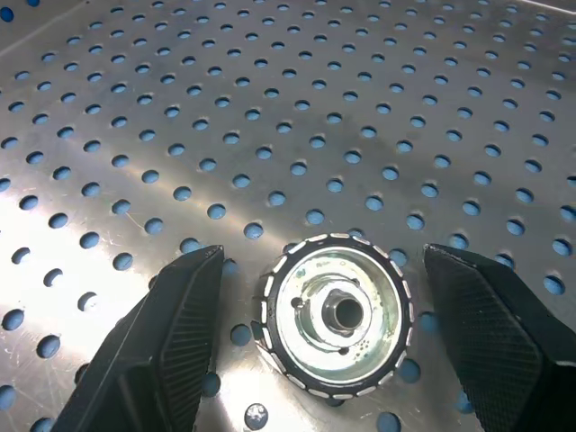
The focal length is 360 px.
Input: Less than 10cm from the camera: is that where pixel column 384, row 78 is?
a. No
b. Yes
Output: a
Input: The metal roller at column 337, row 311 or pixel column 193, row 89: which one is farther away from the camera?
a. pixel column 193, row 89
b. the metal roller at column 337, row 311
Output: a
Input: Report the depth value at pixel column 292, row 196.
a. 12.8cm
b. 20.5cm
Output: a
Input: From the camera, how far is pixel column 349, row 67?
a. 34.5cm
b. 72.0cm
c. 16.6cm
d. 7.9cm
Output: c
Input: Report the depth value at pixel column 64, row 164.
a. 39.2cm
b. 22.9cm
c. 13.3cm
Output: c
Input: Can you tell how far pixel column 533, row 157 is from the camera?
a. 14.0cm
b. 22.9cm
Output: a
